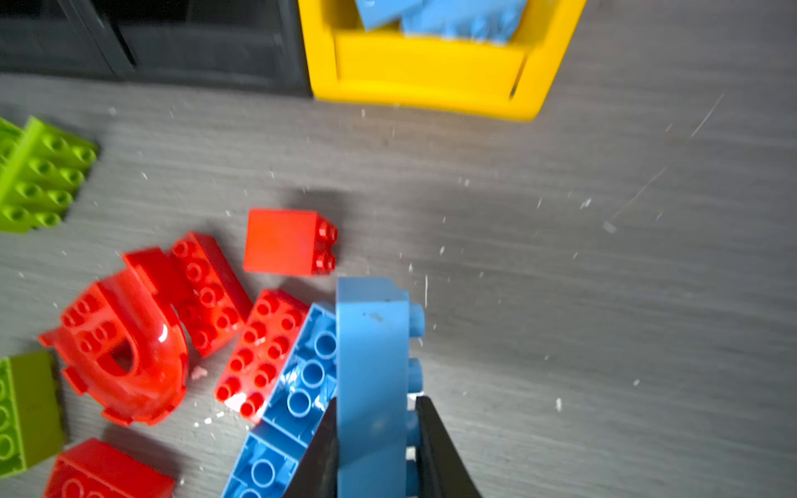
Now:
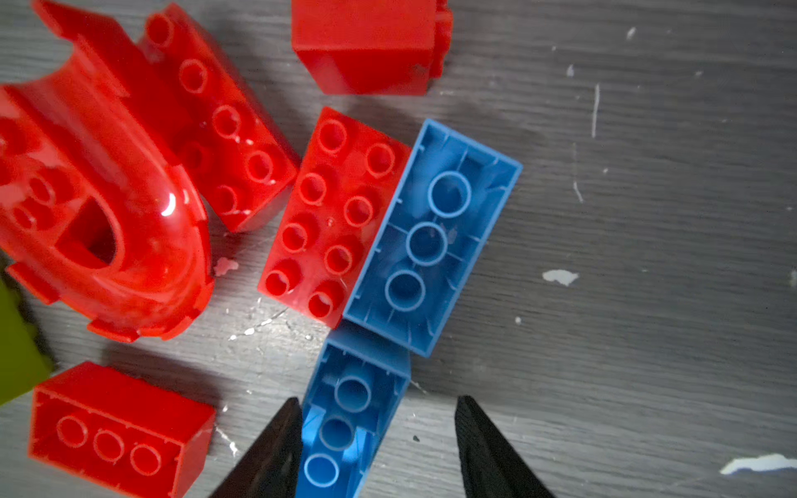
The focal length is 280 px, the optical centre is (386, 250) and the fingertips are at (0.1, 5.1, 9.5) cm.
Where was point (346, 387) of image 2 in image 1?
[259, 468]
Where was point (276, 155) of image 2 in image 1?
[232, 315]
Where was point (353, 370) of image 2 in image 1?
[265, 455]
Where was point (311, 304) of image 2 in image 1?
[242, 407]
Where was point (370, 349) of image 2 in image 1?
[277, 440]
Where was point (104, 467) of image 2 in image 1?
out of view
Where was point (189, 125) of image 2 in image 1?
[187, 298]
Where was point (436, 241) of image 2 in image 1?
[318, 372]
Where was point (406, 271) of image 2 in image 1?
[300, 390]
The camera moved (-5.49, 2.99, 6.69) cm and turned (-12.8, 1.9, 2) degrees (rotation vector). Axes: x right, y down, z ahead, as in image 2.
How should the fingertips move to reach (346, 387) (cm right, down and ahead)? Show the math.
Match in image 1: (259, 468)
Lens distortion: small
Without the rotation = (259, 468) rotated by (12.8, -1.9, -2) degrees = (271, 387)
Shift in x = 271 - 346 = -75 px
Pixels from centre = 271 - 386 = -115 px
Depth = (focal length * move right - pixels from centre * move ahead) / shift = (280 * (-5.49) - (-115) * 6.69) / (-75) = (-1537.2 - (-769.35)) / (-75) = -767.85 / (-75) = 10.2 cm
Right of the camera ~ -1.5 cm
Down from the camera ~ 4.7 cm
From the fingertips = (right, down, depth) - fingertips = (-1.5, 4.7, 10.2) - (0.1, 5.1, 9.5) = (-1.6, -0.4, 0.7) cm
If I closed now, would that point be between the fingertips? maybe
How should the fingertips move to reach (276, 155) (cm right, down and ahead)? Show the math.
Match in image 1: (232, 315)
Lens distortion: small, but non-square pixels can throw off triangulation
Depth by eye ~ 9.2 cm
Right of the camera ~ -3.6 cm
Down from the camera ~ -2.9 cm
From the fingertips = (right, down, depth) - fingertips = (-3.6, -2.9, 9.2) - (0.1, 5.1, 9.5) = (-3.7, -8.0, -0.3) cm
If I closed now, would that point be between the fingertips? no
